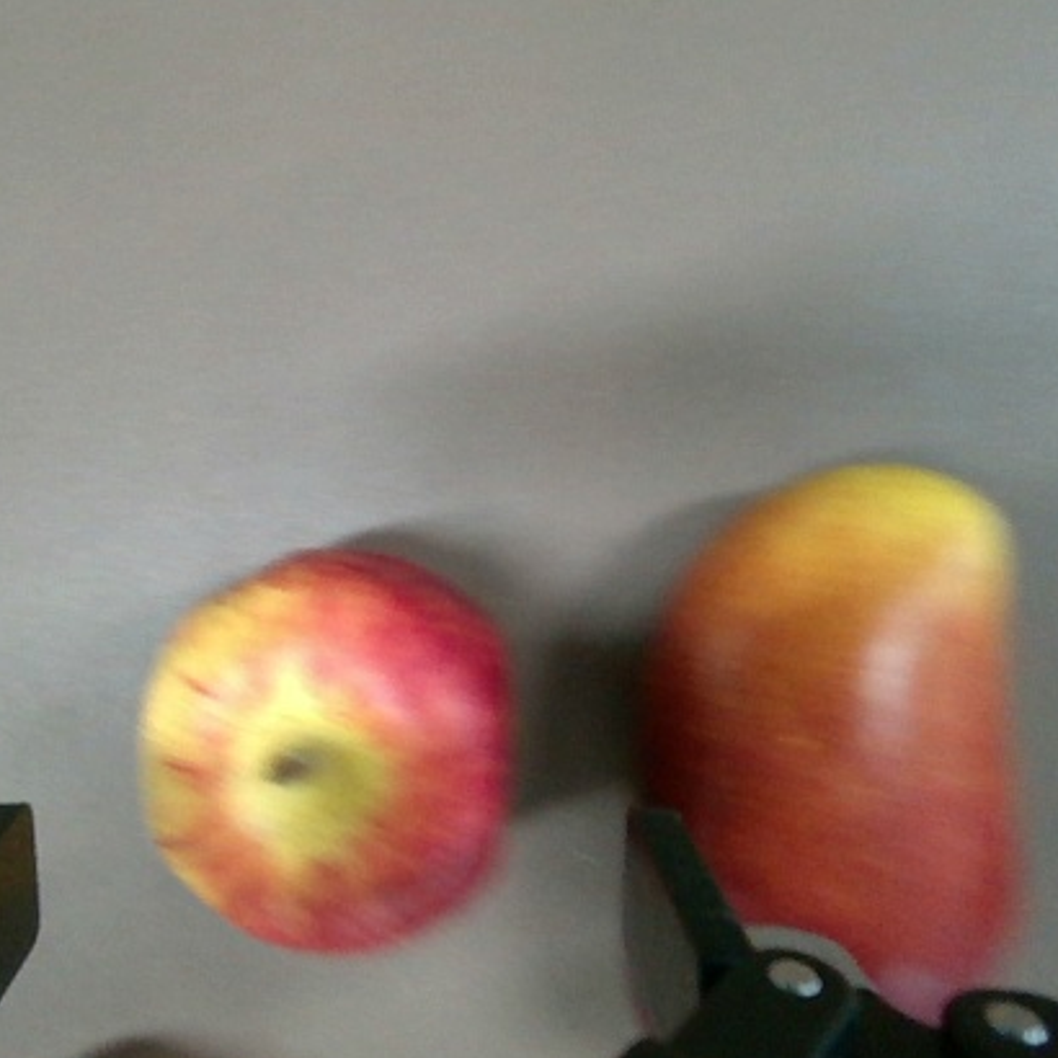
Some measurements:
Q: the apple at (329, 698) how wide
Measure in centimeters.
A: 6.2
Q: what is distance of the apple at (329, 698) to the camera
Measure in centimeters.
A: 16.4
